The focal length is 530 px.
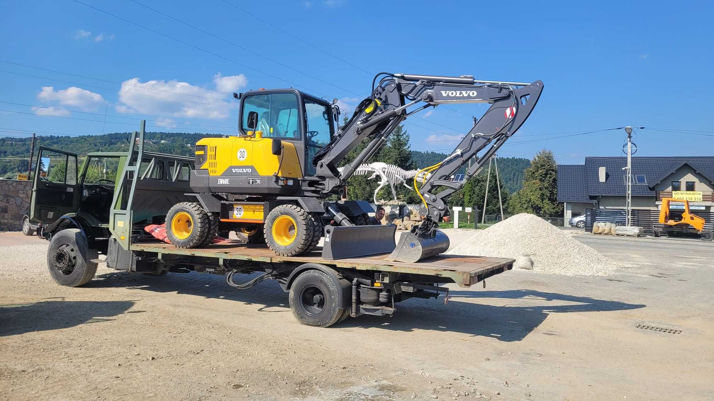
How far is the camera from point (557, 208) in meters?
54.3

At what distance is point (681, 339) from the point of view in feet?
24.6

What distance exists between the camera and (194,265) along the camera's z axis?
905 centimetres

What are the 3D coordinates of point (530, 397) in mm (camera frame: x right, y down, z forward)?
(1617, 1842, 4918)

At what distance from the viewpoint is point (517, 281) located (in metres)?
12.8

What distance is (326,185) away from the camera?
8.73m

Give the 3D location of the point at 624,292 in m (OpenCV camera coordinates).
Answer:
(5.90, 2.04, 11.59)

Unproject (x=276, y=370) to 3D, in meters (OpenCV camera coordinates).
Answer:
(-0.84, 1.78, 5.50)

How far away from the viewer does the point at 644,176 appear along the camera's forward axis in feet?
155

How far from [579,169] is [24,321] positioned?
52.6 m

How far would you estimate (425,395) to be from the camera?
4863mm

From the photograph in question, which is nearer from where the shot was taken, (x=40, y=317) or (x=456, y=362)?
(x=456, y=362)

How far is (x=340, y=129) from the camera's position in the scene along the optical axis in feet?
29.4

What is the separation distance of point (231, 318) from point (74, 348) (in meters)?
2.38

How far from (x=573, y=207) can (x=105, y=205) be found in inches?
1871

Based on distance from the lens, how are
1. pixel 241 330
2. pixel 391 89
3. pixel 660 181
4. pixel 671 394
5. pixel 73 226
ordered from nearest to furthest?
1. pixel 671 394
2. pixel 241 330
3. pixel 391 89
4. pixel 73 226
5. pixel 660 181

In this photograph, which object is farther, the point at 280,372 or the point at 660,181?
the point at 660,181

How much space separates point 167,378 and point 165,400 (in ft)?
1.97

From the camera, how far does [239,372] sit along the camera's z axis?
17.7 feet

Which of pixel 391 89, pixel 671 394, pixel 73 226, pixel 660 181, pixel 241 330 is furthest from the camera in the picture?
pixel 660 181

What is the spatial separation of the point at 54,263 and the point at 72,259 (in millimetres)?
544

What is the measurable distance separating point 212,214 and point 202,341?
289cm

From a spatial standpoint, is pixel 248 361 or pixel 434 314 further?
pixel 434 314
